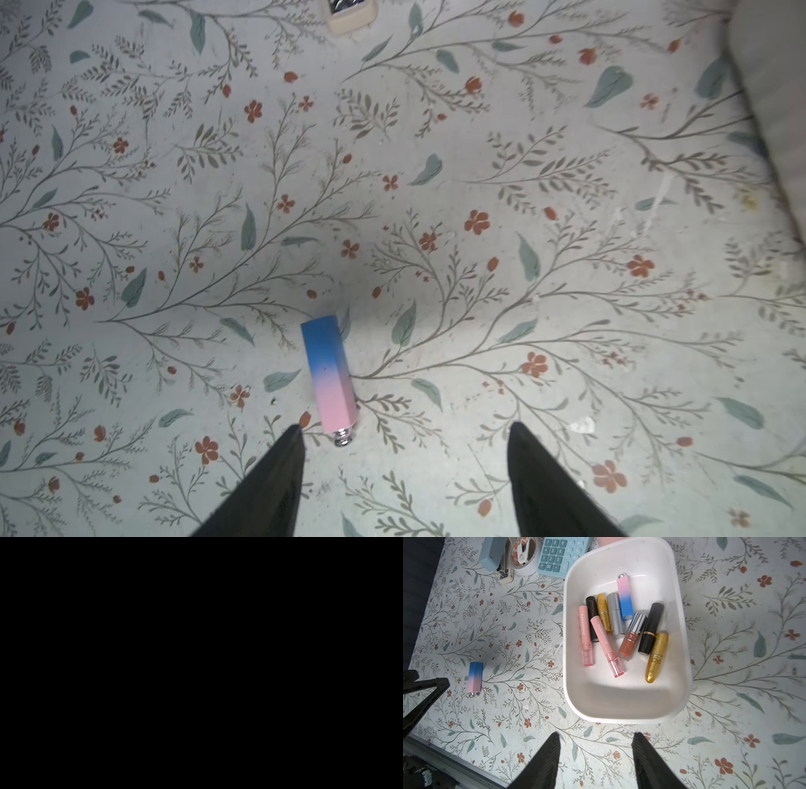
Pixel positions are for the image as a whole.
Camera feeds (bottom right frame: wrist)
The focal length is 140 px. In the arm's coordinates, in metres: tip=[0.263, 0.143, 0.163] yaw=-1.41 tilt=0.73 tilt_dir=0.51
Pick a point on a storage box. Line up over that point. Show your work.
Storage box: at (683, 668)
Going straight down, the gripper lands at: (619, 719)
Offset right in the picture ≈ 0.078 m
Offset up in the picture ≈ 0.057 m
Picture right, in the arm's axes = (cos(yaw), sin(yaw)) = (cos(-1.41), sin(-1.41)) = (0.160, -0.987)
Picture up, in the arm's axes = (-sin(yaw), cos(yaw)) = (0.987, 0.160)
Move = offset right * picture right + offset up * picture up = 0.078 * (0.160, -0.987) + 0.057 * (0.987, 0.160) = (0.069, -0.068) m
Goal = tip + move = (0.263, 0.143) + (0.069, -0.068) = (0.332, 0.075) m
Length of the move = sqrt(0.069^2 + (-0.068)^2) = 0.097 m
Lined up before moving (within 0.02 m)? 0.097 >= 0.02, so no
